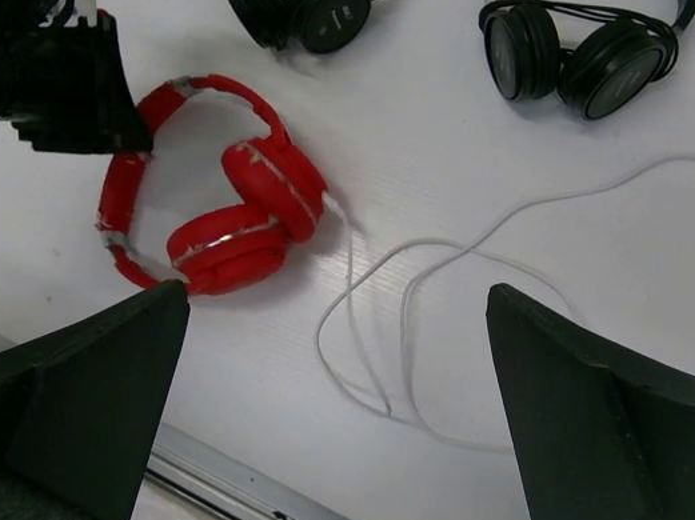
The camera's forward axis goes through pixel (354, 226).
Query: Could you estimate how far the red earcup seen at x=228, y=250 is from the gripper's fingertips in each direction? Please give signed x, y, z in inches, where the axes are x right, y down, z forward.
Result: (-3.1, -0.1, 7.8)
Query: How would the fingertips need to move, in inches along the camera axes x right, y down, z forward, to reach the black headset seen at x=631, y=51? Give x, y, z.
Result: (7.3, -5.2, 7.4)
